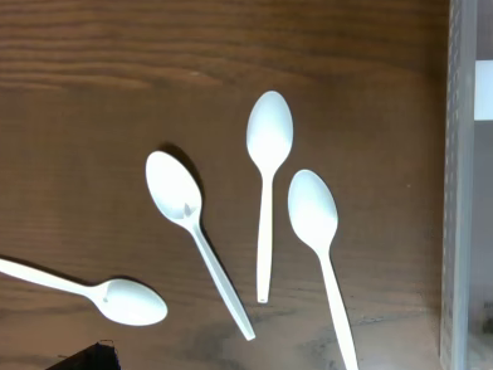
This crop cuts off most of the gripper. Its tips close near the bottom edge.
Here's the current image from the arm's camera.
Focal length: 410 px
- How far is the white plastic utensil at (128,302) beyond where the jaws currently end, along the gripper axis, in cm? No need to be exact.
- 21 centimetres
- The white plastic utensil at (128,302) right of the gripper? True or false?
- False
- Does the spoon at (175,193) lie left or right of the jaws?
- Left
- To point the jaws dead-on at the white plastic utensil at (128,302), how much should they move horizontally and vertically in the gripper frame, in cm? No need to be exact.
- 15 centimetres to the left, then 14 centimetres down
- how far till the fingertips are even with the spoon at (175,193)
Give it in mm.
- 232 millimetres
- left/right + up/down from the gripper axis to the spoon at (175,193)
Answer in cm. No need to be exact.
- 10 centimetres to the left, then 5 centimetres down
